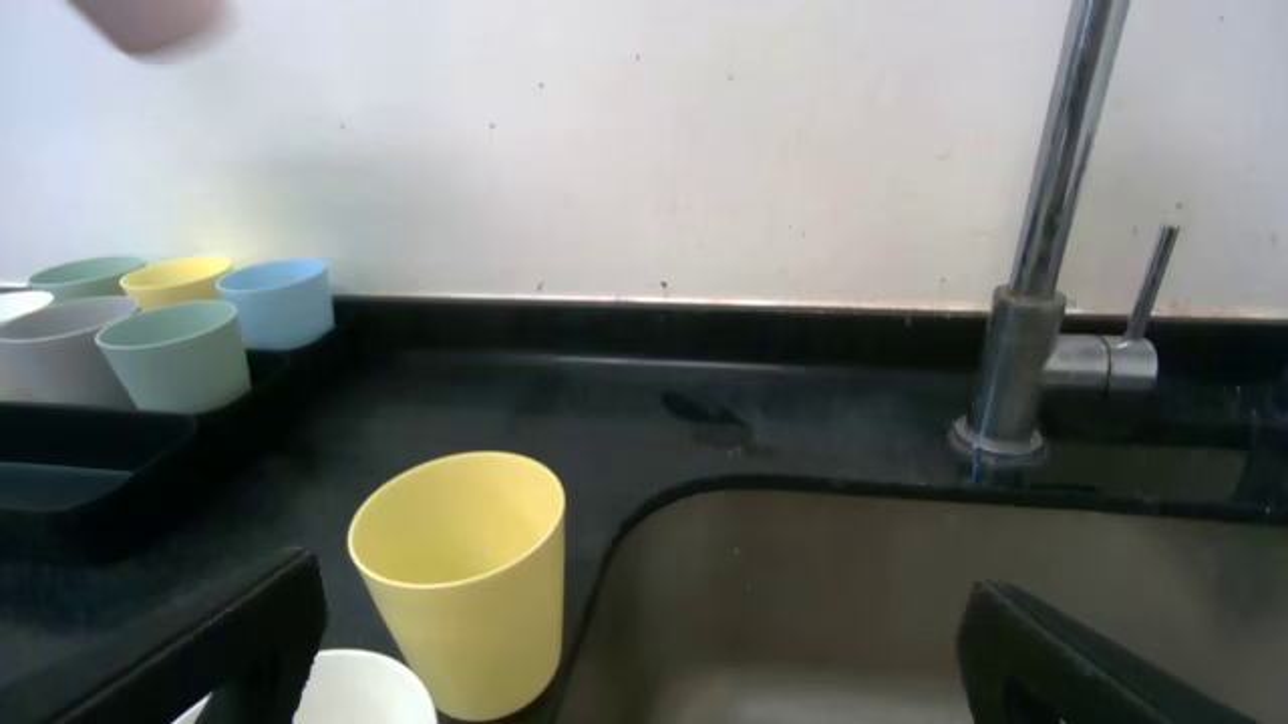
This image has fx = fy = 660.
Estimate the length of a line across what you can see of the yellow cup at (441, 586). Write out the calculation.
True span ≈ 6.8 cm
Edge pixels: (367, 586), (562, 586)
Span in the image = 562 - 367 = 195 px
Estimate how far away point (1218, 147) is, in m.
0.407
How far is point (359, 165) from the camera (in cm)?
50.6
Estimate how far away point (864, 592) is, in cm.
31.6
